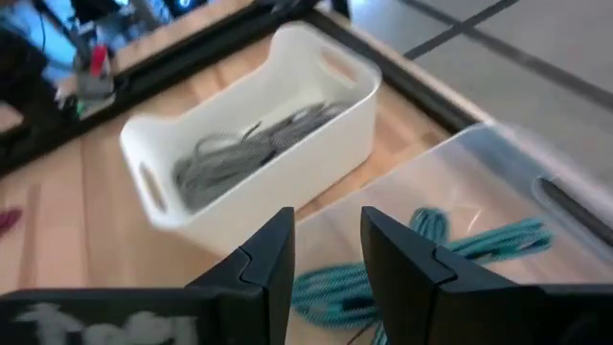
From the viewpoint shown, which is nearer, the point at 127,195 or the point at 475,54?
the point at 127,195

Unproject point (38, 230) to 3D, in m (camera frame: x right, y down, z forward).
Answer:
(-0.287, 0.064, 0.332)

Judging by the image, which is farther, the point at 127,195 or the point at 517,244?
the point at 127,195

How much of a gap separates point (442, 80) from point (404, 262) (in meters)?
1.508

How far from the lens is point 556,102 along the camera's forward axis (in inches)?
47.00

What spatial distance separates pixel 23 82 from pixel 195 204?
27.3 cm

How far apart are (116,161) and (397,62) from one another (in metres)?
0.341

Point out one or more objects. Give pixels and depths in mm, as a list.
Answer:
- white bin (248, 143): 278 mm

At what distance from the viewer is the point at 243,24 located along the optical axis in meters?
0.448

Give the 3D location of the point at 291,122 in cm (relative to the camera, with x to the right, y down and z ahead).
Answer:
(-1.3, -4.8, 30.8)

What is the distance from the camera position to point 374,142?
0.294m

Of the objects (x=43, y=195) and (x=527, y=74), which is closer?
(x=43, y=195)

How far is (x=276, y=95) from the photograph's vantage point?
33.0cm

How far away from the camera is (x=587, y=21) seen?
1387 millimetres

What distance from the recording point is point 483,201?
0.238 meters

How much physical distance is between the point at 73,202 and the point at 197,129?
17.8cm

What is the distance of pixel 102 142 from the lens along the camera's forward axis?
1.295 ft

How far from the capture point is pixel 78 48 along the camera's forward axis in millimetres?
435
